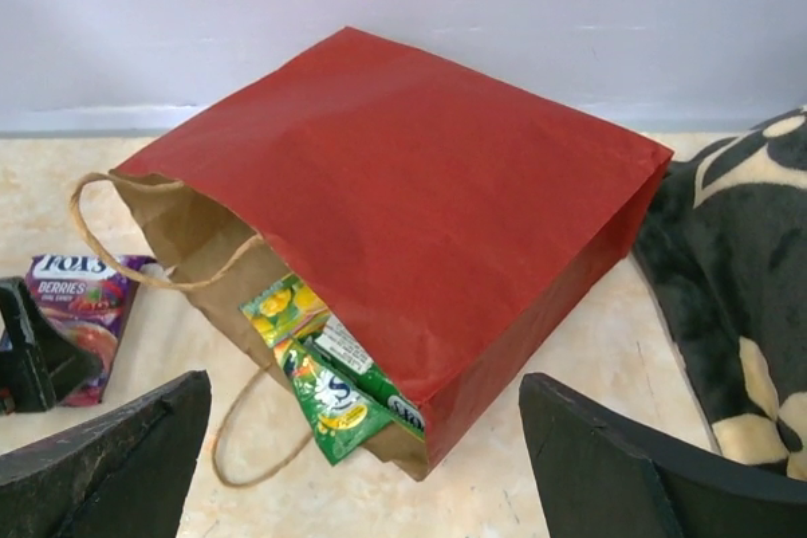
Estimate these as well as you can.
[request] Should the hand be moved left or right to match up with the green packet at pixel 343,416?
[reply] left
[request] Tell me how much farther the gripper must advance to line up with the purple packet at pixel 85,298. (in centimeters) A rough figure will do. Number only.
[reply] 24
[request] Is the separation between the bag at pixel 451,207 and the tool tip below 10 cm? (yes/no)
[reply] no
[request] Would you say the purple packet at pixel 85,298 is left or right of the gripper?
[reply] left
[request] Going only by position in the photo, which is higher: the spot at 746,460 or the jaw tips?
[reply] the jaw tips
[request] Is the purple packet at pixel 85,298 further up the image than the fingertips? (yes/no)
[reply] yes
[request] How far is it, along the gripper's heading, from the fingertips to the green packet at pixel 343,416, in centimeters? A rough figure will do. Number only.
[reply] 12
